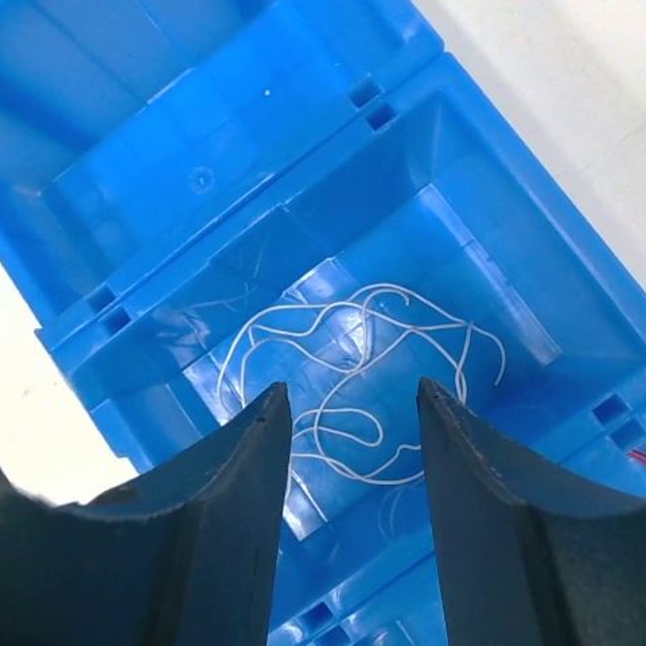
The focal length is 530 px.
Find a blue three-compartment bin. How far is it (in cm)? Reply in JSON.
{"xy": [175, 168], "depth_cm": 32.9}
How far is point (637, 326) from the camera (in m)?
0.194
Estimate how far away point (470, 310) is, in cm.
30.7
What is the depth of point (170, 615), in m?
0.062
